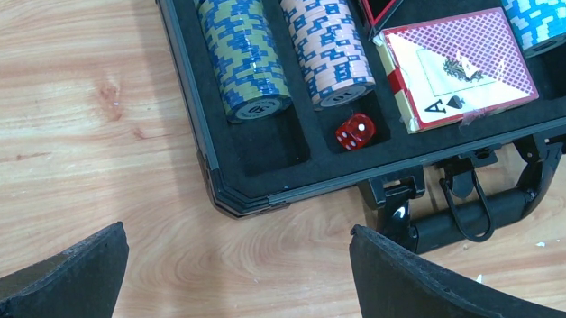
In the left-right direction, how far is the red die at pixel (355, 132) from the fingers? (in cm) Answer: right 6.9
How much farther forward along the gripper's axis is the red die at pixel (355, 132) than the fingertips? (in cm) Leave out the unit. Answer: 9.3
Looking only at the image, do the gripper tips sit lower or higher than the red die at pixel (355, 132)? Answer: lower
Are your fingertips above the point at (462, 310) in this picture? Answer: yes
